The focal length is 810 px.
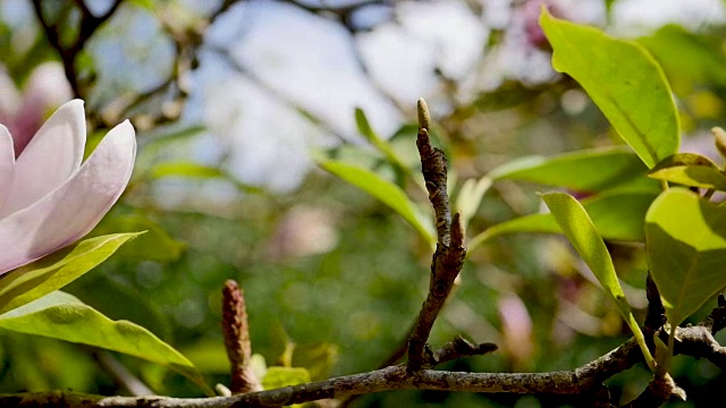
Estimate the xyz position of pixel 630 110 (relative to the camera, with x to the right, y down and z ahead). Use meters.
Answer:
(0.16, -0.06, 0.48)

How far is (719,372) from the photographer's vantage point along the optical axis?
755 mm

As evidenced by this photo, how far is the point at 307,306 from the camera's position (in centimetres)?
168

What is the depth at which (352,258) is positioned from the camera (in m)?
2.29

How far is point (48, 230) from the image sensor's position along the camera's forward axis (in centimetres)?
38

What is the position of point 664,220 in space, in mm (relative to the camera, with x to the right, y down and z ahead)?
(128, 7, 345)

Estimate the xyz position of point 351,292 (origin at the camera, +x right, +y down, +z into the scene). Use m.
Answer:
(-0.03, 0.21, 1.92)

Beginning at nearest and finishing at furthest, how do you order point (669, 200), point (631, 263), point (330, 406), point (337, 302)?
point (669, 200)
point (330, 406)
point (631, 263)
point (337, 302)

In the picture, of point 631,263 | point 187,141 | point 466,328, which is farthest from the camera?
point 466,328

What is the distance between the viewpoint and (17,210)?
1.32 feet

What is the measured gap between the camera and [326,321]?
5.12ft

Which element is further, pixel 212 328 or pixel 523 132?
pixel 523 132

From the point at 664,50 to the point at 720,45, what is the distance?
4.0 inches

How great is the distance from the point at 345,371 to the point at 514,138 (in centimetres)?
226

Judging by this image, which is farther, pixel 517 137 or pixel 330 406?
pixel 517 137

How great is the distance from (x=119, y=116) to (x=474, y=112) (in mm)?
918

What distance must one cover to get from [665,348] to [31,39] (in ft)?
4.09

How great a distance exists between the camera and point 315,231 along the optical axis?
7.93ft

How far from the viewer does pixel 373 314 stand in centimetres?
176

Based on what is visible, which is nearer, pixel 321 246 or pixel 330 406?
pixel 330 406

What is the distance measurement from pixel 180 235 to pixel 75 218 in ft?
5.67

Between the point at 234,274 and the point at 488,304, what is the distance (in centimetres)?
54

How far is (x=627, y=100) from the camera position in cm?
48
